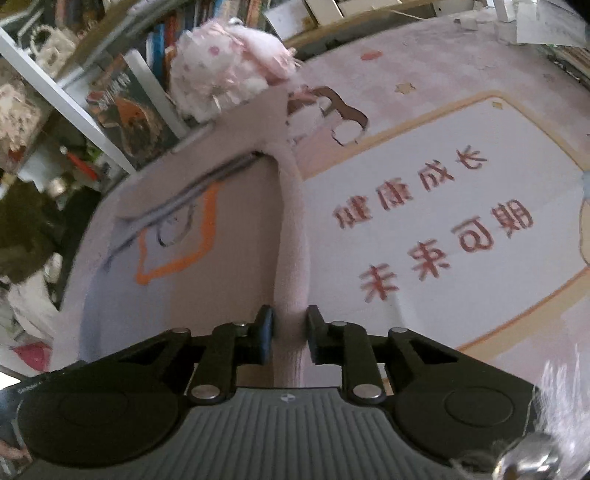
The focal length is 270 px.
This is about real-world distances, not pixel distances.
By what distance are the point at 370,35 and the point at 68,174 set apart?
2.931 ft

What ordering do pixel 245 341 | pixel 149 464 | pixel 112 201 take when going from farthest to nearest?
pixel 112 201, pixel 245 341, pixel 149 464

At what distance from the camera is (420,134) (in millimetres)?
213

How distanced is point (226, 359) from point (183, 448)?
34 mm

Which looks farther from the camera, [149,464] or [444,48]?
[444,48]

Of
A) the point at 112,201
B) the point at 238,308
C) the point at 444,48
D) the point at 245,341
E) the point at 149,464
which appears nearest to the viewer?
the point at 149,464

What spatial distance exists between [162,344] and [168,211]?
11.51 inches

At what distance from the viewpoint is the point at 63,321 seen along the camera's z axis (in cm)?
41.6

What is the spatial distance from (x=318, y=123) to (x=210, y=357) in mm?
290

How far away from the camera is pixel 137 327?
257 millimetres

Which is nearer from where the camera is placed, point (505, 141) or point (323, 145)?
point (505, 141)

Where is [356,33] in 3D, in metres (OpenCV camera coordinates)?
(0.140, -0.421, 0.413)

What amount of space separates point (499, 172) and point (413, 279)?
0.113 m

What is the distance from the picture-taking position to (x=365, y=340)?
83mm

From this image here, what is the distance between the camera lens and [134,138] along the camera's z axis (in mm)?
490

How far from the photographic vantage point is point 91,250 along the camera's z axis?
1.586ft

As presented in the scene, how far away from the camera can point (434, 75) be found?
0.247 metres

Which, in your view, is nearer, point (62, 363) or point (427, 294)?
point (427, 294)

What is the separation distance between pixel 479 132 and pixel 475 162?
0.133ft

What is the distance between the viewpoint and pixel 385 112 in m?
0.252

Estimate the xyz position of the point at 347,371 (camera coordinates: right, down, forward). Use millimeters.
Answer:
(16, 32, 65)

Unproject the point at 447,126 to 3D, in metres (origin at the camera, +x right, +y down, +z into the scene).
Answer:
(0.148, -0.109, 0.203)

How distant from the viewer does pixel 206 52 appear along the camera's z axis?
35.0 centimetres
